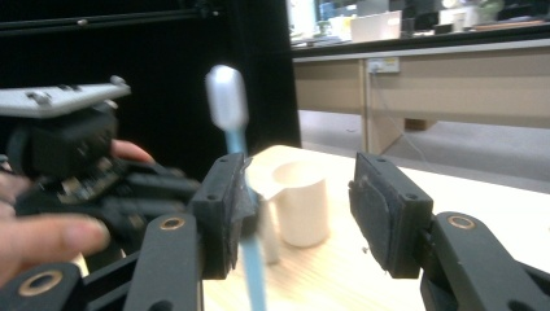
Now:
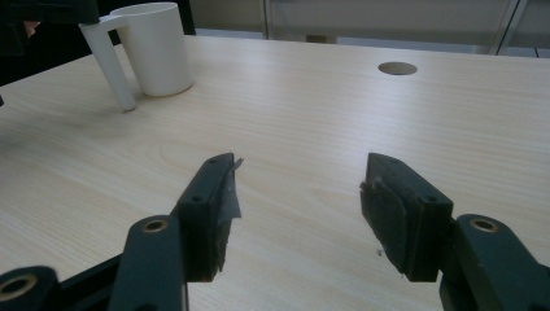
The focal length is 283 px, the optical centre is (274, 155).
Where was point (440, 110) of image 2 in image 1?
out of view
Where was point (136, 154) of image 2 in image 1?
out of view
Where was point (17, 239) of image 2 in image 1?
out of view
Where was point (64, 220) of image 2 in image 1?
out of view
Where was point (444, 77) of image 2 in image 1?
out of view
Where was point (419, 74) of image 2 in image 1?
out of view
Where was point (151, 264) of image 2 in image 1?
on the gripper
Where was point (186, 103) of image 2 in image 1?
[326, 259]
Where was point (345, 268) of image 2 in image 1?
out of view
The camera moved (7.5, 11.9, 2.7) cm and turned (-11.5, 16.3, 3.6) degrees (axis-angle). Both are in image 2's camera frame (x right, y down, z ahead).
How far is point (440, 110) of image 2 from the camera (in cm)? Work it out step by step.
Same point in image 1: out of view, so can't triangulate
Estimated depth ≈ 29.1 cm
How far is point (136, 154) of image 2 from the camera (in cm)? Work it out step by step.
Same point in image 1: out of view, so can't triangulate
Estimated depth ≈ 26.5 cm
